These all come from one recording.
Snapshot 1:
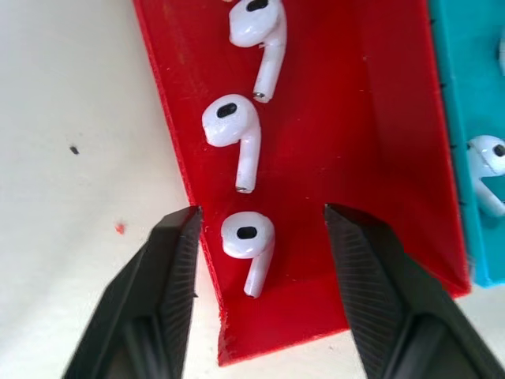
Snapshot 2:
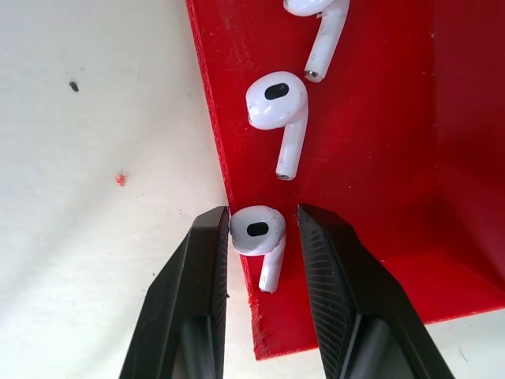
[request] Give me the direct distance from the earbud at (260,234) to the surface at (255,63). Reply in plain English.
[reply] The vector from the earbud at (260,234) to the surface at (255,63) has a length of 5.1 cm.
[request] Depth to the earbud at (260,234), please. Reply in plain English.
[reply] Relative to the camera, the earbud at (260,234) sits at a depth of 9.4 cm.
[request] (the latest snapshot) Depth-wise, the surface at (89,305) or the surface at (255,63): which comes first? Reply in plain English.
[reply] Of the surface at (255,63) and the surface at (89,305), the one nearer the lens is the surface at (255,63).
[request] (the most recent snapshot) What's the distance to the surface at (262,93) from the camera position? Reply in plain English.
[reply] By my estimate, the surface at (262,93) is 8.6 cm from the camera.
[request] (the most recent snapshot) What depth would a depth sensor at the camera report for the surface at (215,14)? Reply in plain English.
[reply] The surface at (215,14) lies at roughly 9.1 cm from the camera.
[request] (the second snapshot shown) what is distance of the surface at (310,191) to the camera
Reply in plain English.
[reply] The depth at the surface at (310,191) is 10.6 cm.
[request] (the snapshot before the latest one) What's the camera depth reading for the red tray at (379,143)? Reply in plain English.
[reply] The depth of the red tray at (379,143) is 14.0 cm.
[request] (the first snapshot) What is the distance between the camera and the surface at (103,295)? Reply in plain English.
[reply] The estimated depth of the surface at (103,295) from the camera is 6.9 cm.
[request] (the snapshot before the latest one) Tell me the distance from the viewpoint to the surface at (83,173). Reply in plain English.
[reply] The distance between the camera and the surface at (83,173) comes out to 14.3 cm.
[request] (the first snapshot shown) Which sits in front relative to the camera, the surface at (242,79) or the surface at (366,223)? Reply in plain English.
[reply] Weighing the surface at (242,79) against the surface at (366,223) for camera distance, the nearer is the surface at (366,223).
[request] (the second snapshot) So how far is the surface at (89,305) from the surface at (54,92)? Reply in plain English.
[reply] Measured point to point, the surface at (89,305) and the surface at (54,92) are 7.9 cm apart.
